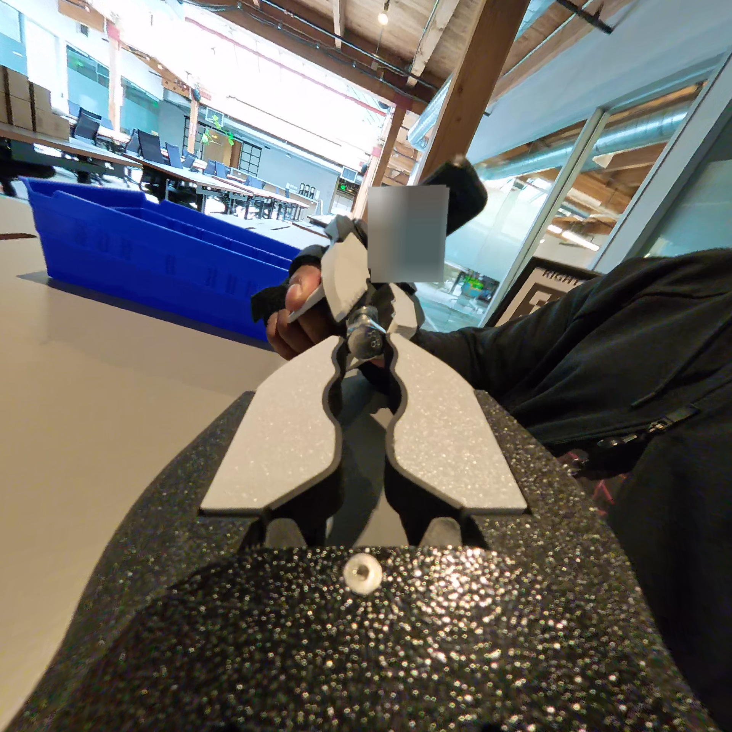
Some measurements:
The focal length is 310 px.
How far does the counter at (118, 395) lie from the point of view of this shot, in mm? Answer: It's about 241 millimeters away.
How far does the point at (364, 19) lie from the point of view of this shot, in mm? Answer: It's about 4208 millimeters away.
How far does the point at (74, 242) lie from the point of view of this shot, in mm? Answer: It's about 340 millimeters away.
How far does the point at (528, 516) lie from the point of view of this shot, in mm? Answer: It's about 63 millimeters away.
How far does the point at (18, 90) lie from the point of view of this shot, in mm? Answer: It's about 1778 millimeters away.
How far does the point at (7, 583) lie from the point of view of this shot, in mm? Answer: It's about 130 millimeters away.
